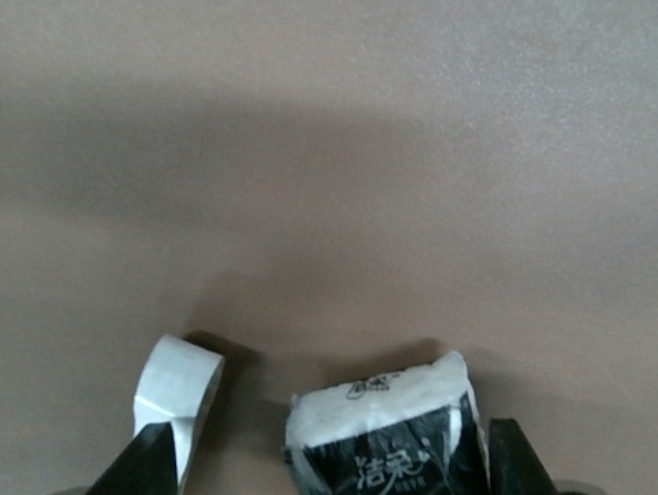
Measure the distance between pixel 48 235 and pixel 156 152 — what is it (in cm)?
4.1

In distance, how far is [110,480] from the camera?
0.402 feet

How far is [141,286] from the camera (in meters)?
0.16

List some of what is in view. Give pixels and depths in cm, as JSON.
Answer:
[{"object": "black wrapper", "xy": [384, 484], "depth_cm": 13.7}]

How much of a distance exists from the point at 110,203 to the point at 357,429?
0.09 metres

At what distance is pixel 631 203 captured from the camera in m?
0.14

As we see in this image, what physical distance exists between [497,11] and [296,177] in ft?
0.22

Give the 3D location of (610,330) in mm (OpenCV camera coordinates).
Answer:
(83, 24, 151)

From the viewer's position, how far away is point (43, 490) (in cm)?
18.2

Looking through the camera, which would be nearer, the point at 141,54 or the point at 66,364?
the point at 141,54

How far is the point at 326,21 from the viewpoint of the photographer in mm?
137

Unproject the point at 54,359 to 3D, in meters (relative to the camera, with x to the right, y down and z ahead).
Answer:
(-0.084, 0.034, 0.170)

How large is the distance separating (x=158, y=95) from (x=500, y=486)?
13.6 cm

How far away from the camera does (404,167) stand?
14.5 centimetres

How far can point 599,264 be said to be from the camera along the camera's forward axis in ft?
0.48

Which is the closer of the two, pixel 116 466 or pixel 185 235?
pixel 116 466

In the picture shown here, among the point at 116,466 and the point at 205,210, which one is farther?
the point at 205,210

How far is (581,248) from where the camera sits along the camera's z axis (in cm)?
14.6
